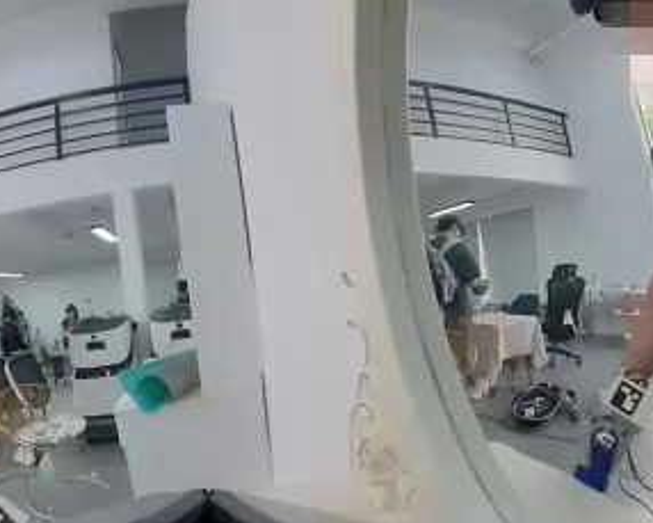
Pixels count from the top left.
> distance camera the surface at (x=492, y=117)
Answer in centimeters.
457
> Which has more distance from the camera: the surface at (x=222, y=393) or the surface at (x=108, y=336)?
surface at (x=108, y=336)
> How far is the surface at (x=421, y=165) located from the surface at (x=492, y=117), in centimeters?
139
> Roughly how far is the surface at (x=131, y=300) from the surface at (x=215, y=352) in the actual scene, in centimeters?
241
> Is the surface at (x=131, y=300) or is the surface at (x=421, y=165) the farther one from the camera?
surface at (x=421, y=165)
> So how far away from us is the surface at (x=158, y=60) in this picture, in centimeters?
356
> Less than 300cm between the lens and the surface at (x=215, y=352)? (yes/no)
Yes.
